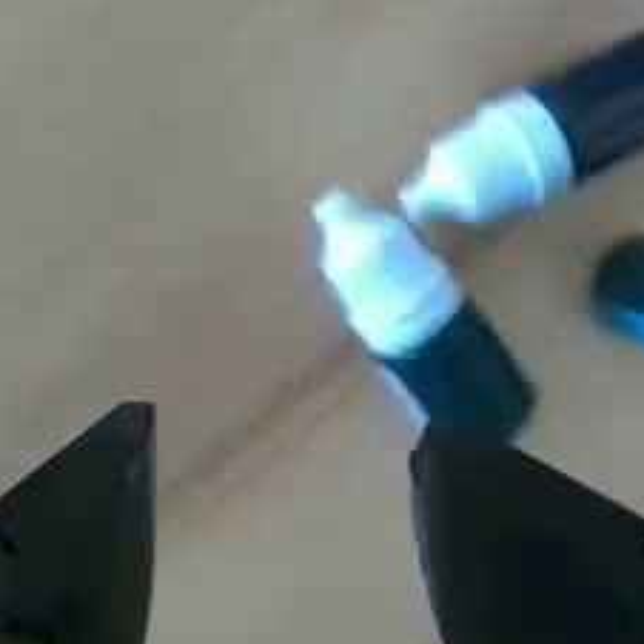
- To put the small dark food coloring bottle at pixel [559, 126] dead centre, is aiming the camera a bit more to the left the correct fix? Return JSON.
- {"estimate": "no"}
- If you stood in front of the camera facing into its lens, which hand would be on the side of the small dark food coloring bottle at pixel [559, 126]: left or right? Return JSON.
- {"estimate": "left"}
- A curtain is raised over the photo from its bottom edge. Which of the small dark food coloring bottle at pixel [559, 126] or the white cap at pixel [388, 277] gets covered first? Return JSON.
- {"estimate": "the white cap"}
- Suppose the wrist-camera picture is spun 180 degrees. Of the small dark food coloring bottle at pixel [559, 126] or the white cap at pixel [388, 277], which ends up closer to the image's top? Return JSON.
- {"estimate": "the white cap"}
